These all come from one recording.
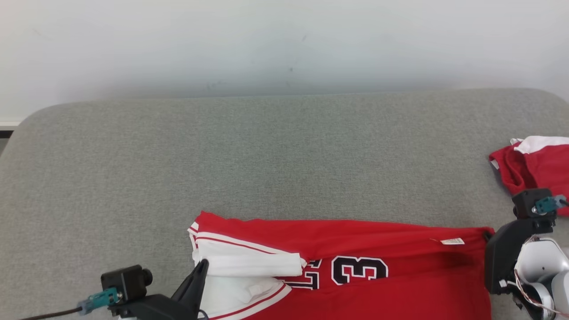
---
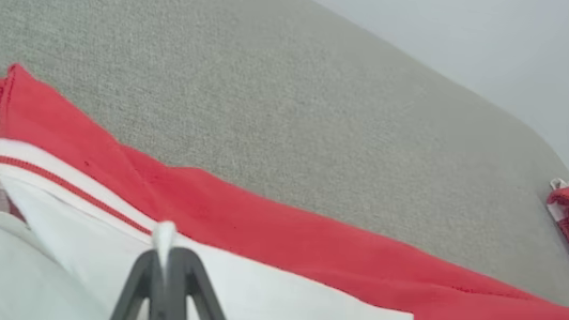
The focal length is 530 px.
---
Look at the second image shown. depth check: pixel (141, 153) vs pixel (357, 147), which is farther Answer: pixel (357, 147)
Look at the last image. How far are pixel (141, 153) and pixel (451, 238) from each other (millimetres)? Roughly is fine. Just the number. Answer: 236
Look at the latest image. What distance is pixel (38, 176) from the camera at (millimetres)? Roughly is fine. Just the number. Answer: 155
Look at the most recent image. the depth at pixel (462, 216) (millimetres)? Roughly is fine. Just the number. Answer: 406
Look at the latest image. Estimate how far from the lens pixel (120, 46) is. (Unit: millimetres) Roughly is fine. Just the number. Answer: 254
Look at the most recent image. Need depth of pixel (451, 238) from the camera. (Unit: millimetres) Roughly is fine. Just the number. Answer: 377
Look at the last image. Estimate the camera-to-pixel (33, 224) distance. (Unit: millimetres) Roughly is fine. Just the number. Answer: 148
